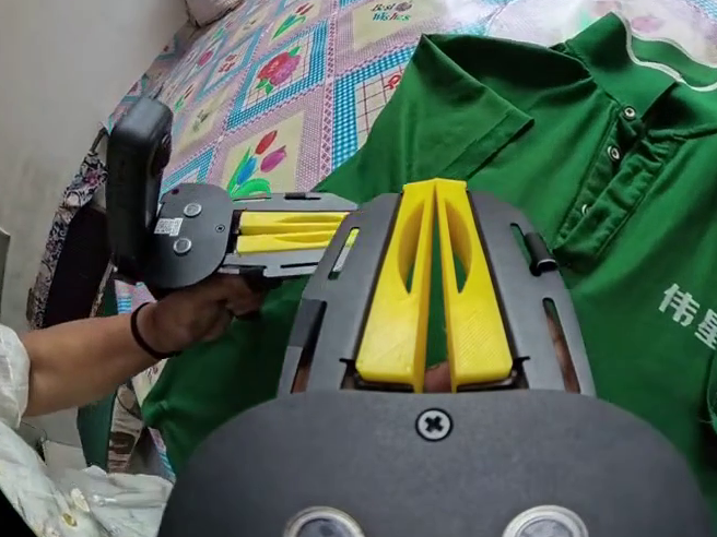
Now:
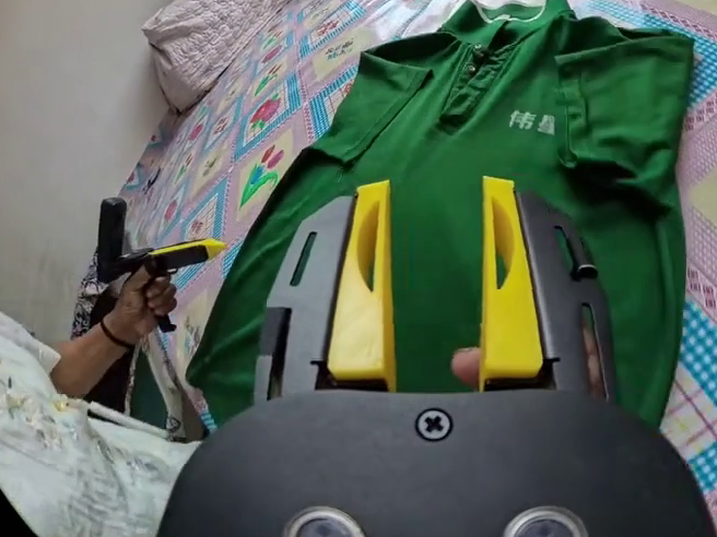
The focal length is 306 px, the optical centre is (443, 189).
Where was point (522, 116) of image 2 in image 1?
[682, 299]
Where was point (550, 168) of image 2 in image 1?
[689, 408]
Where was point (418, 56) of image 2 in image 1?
[513, 79]
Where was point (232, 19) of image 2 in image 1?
out of view
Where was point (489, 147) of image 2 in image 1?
[618, 340]
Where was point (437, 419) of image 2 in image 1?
on the gripper
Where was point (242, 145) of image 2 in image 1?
[240, 108]
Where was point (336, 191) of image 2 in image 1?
hidden
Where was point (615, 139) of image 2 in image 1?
out of view
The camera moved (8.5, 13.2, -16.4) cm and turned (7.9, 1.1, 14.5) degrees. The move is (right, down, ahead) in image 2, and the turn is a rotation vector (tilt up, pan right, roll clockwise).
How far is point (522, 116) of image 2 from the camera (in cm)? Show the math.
In image 1: (682, 299)
Lens distortion: too large to triangulate
Depth by eye ~ 32.0 cm
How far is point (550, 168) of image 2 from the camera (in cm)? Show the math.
In image 1: (689, 408)
Lens distortion: too large to triangulate
Depth by eye ~ 27.8 cm
